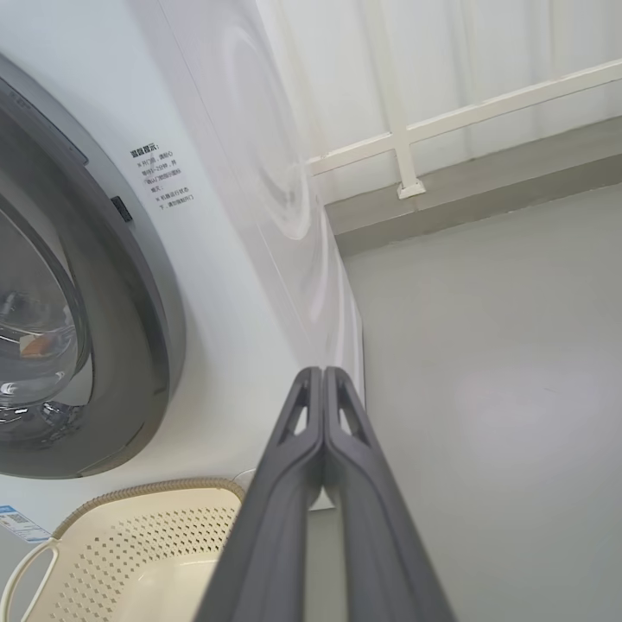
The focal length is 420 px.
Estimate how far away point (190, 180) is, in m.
0.300
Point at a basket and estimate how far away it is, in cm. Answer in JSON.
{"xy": [136, 547], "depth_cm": 56.6}
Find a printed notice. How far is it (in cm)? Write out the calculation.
Position in the image: (162, 175)
Opposite edges: (148, 144), (176, 205)
Apparent size = √((176 - 148)² + (205 - 144)²) = 67 px
Real size ≈ 4.5 cm
Distance = focal length · real size / apparent size = 420 · 4.5 / 67 = 28.2 cm
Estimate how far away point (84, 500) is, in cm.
57.4
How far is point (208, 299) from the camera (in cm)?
35.8
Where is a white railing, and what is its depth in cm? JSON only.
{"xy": [377, 148], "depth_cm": 103.2}
